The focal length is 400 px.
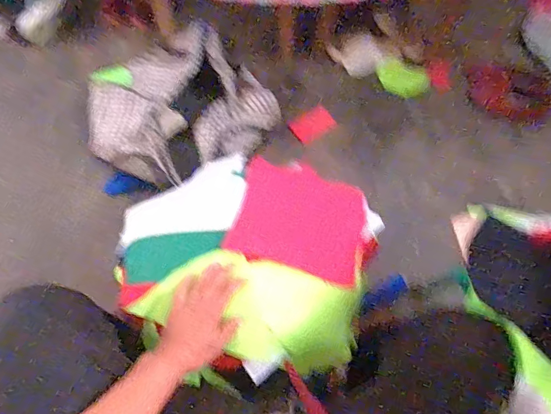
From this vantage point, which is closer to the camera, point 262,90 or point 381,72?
point 262,90

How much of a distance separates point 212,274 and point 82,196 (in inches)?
23.15

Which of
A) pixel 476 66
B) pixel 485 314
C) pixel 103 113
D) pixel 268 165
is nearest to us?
pixel 485 314

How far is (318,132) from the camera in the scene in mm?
1214

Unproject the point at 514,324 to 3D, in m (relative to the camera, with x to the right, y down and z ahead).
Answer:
(0.291, 0.143, 0.484)

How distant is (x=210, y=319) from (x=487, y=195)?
81.3cm

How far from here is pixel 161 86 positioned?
1.113 meters

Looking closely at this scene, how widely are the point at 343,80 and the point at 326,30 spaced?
6.39 inches

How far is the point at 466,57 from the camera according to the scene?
4.005ft

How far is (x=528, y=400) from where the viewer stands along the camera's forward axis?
0.438 m

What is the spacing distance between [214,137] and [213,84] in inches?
7.22

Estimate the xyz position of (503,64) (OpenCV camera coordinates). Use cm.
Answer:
(66.9, -41.9, 117.3)

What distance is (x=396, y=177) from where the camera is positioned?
3.717 feet

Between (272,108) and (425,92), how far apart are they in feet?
1.681

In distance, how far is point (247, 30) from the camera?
3.604ft

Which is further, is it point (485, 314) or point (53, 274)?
point (53, 274)

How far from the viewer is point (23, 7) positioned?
1231 millimetres

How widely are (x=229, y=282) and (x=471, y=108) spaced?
1.026 metres

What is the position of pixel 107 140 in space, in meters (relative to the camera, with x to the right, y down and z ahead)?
(-0.428, -0.169, 1.013)

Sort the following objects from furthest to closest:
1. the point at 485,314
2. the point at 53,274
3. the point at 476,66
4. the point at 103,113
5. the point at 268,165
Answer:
the point at 476,66, the point at 103,113, the point at 53,274, the point at 268,165, the point at 485,314

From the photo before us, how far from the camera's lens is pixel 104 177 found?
1.004m

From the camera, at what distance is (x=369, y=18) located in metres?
1.272
